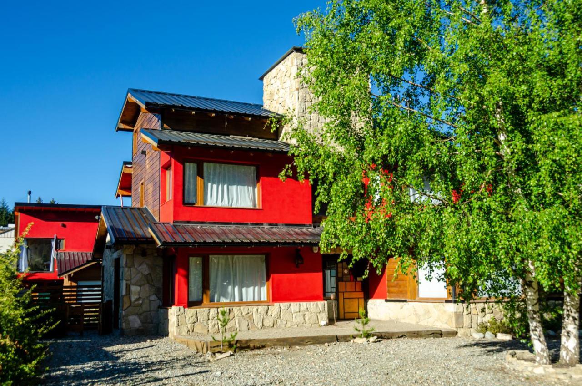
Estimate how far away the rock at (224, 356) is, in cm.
1078.1
